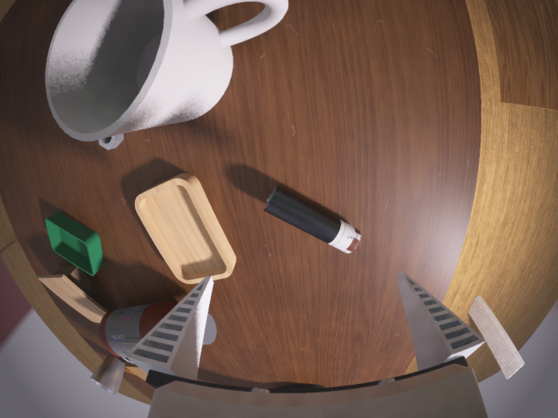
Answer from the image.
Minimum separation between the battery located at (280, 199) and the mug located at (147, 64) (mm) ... 65
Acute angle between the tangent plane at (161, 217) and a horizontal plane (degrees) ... 0
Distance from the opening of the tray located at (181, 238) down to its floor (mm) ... 8
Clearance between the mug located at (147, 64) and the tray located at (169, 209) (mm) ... 35
